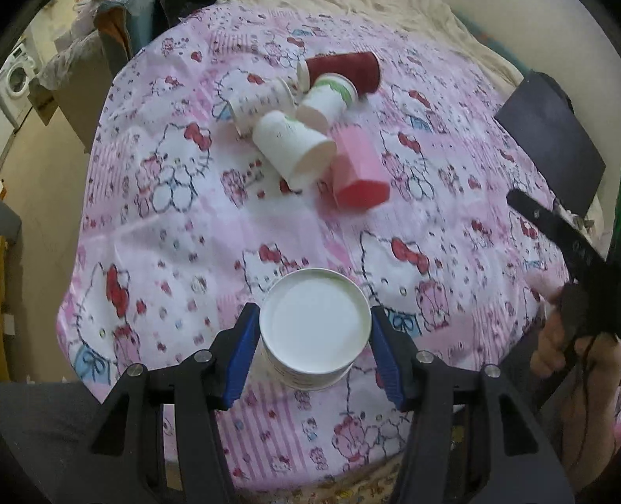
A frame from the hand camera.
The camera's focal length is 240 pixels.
> What depth does the camera see the spot at <309, 147> at?
~218 millimetres
> Find the distance between the spot at <436, 320> and the camera.
~249 millimetres
> Using depth, how far is the spot at <309, 147> from the spot at <299, 316>?
~169 millimetres
> From this vantage point, how far off is the spot at <365, 145>?
~264 millimetres
> What's the camera depth reading for the spot at <299, 316>?
~111 millimetres
> Who's closer to the camera, the spot at <312, 188> or the spot at <370, 367>?
the spot at <370, 367>
